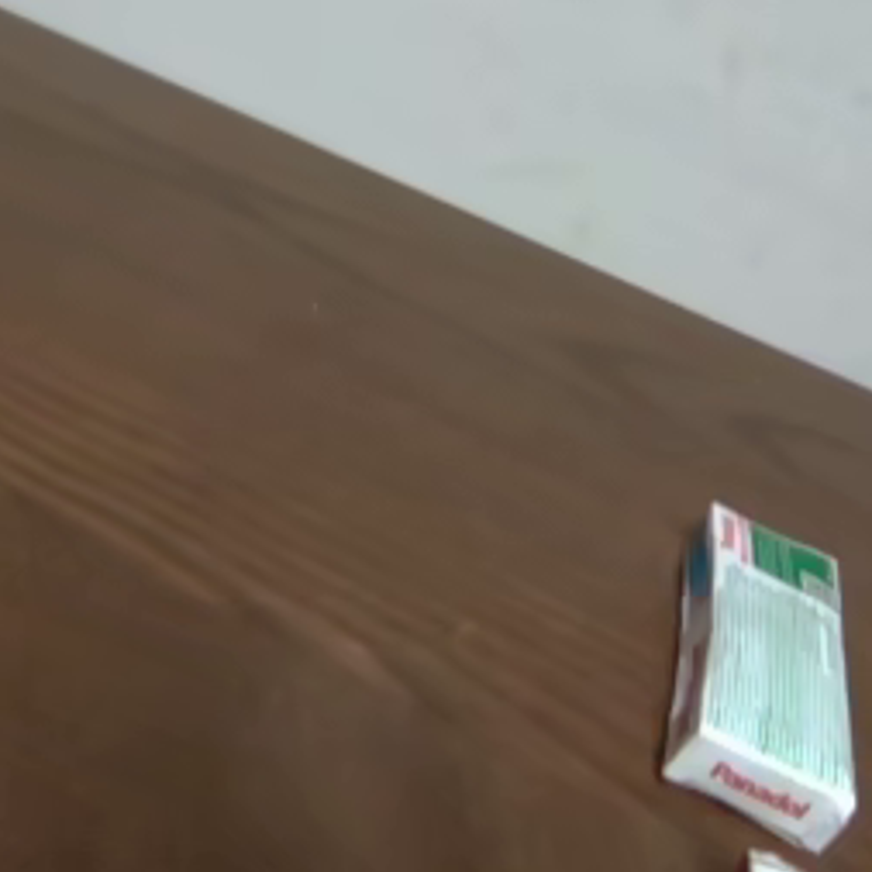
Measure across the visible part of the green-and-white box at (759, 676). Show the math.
Real size ≈ 5.2 cm
Edges: (682, 667), (846, 686)
Apparent size = sqrt((846 - 682)^2 + (686 - 667)^2) = 165 px
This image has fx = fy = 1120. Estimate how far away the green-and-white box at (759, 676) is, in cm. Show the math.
Distance from the camera = focal length * real size / apparent size = 1120 * 5.2 / 165 = 35.3 cm
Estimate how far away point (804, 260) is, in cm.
59.7
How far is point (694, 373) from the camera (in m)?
0.560
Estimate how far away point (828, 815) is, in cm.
31.2
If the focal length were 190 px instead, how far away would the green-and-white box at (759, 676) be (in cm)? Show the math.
Distance from the camera = focal length * real size / apparent size = 190 * 5.2 / 165 = 6.0 cm
